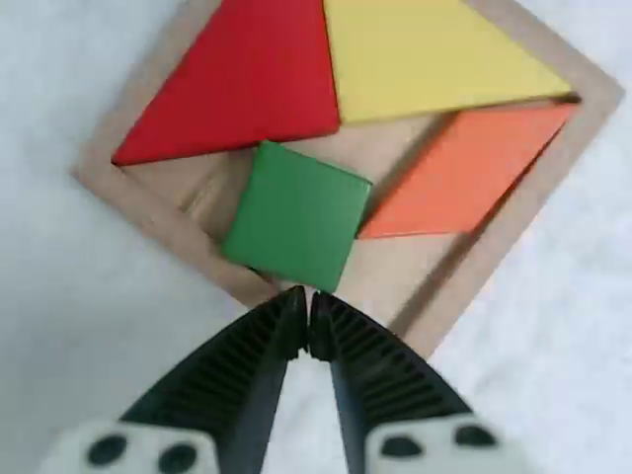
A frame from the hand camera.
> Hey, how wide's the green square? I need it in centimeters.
3.6
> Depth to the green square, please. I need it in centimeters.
13.4
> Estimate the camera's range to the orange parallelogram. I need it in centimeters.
13.3
